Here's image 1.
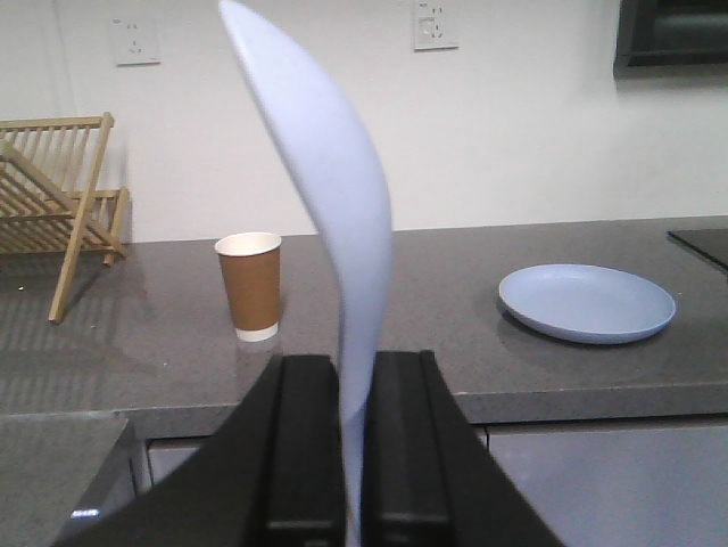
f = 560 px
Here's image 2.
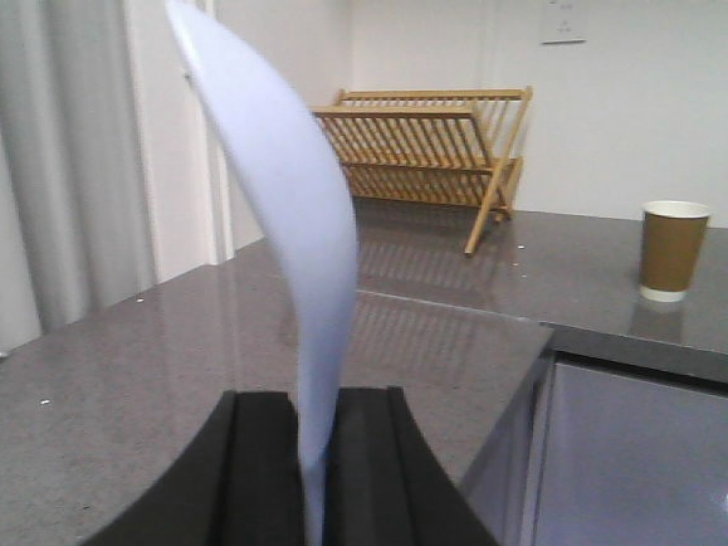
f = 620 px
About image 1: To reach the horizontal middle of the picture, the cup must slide right.
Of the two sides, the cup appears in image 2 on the right.
